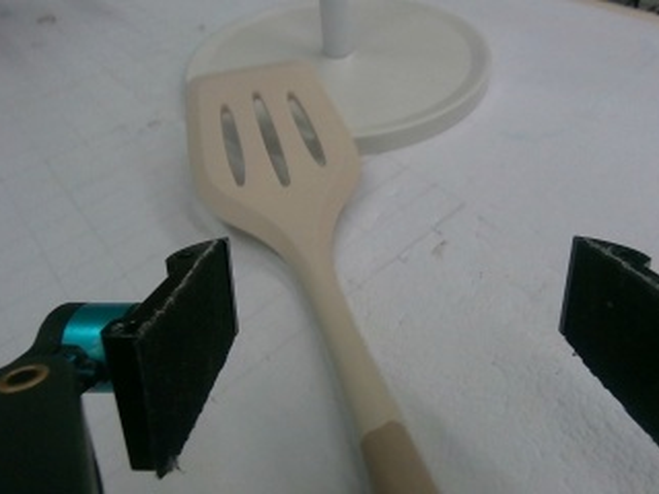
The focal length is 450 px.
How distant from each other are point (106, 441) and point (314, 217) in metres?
0.115

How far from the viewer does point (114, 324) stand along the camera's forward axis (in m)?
0.068

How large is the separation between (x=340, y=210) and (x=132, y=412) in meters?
0.162

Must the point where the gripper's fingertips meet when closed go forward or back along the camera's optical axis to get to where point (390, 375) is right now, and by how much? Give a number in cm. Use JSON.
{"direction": "forward", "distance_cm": 5.0}

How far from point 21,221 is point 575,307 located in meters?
0.255

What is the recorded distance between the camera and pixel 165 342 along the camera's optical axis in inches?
2.86

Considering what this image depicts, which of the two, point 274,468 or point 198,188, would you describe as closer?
point 274,468

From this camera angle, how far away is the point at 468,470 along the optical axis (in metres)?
0.138

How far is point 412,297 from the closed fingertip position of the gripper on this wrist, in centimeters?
7.5

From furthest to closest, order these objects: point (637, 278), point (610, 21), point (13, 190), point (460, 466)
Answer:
point (610, 21)
point (13, 190)
point (460, 466)
point (637, 278)

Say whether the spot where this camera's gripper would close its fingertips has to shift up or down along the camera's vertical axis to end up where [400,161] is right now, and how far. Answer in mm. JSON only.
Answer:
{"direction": "up", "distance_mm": 53}

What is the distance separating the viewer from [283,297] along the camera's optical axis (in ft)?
0.619

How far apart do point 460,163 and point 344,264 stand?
9.1cm

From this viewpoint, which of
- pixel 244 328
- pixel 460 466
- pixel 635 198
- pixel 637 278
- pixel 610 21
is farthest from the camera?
pixel 610 21

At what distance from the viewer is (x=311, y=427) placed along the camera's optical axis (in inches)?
5.98

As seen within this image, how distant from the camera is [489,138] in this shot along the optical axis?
24.9cm

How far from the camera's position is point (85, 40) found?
1.256 ft

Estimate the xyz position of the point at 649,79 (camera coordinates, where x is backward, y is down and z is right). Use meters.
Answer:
(-0.278, -0.109, 0.208)

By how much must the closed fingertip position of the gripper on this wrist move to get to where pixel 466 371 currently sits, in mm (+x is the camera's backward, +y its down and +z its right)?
(-48, 39, 35)

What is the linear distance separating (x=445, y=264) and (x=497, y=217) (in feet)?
0.130

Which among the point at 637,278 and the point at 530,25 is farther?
the point at 530,25

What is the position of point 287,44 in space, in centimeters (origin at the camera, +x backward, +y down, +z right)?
(-32.3, -14.6, -3.0)

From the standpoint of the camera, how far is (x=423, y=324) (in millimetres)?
174

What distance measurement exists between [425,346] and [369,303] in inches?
1.13

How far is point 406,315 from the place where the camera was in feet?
0.582

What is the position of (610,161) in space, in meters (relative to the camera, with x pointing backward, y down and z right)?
(-0.228, -0.045, 0.149)

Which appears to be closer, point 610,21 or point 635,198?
point 635,198
